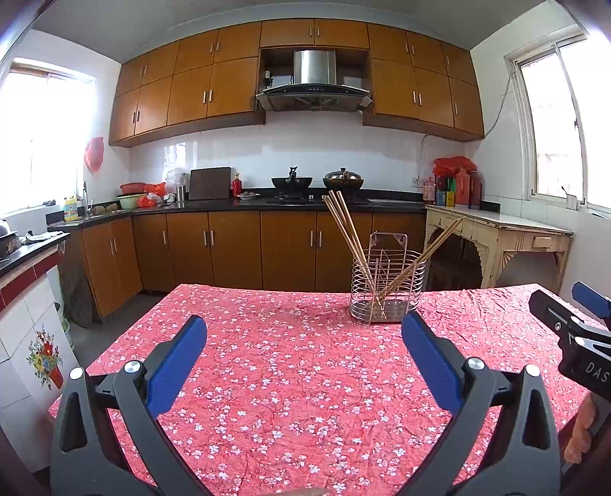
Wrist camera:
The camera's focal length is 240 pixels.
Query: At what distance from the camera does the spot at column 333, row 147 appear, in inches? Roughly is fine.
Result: Approx. 73 in
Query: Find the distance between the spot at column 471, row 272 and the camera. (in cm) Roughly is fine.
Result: Approx. 109 cm
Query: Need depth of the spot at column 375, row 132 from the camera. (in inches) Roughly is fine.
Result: Approx. 71 in
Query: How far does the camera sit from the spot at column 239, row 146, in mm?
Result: Approx. 1857 mm
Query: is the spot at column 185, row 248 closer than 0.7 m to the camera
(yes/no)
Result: No
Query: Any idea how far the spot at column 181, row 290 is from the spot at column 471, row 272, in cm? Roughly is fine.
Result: Approx. 137 cm
